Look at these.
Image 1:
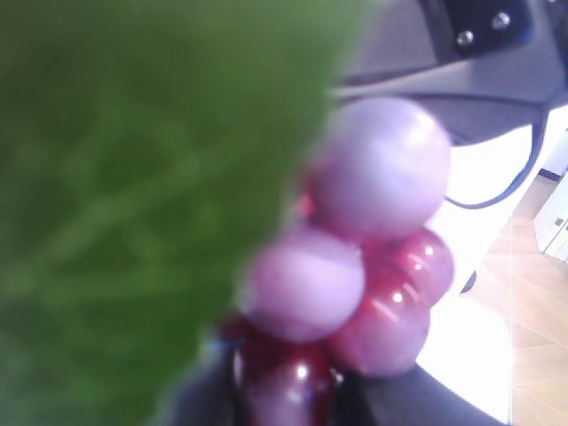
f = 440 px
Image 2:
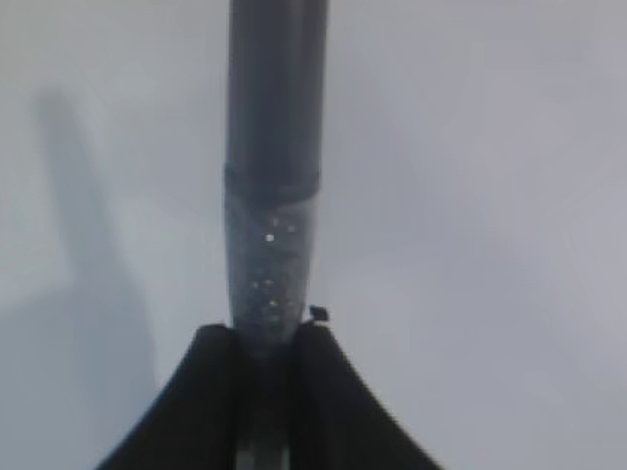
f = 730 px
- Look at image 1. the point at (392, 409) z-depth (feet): 0.2
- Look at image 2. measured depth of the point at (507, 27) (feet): 0.8
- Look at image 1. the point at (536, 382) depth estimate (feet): 6.1
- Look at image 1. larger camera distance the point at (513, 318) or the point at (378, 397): point at (513, 318)
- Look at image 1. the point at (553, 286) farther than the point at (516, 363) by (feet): 2.2
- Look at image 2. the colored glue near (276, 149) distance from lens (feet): 0.4
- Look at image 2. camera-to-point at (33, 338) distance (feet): 0.7
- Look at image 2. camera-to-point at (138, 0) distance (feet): 0.8
